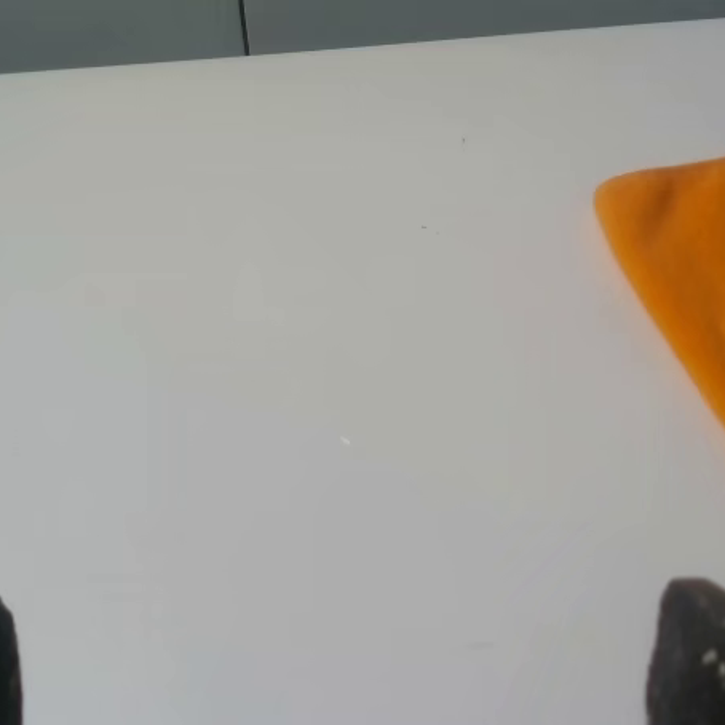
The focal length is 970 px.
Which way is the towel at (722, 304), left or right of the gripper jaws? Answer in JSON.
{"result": "right"}
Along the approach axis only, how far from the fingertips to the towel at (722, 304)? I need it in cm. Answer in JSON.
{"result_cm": 34.4}
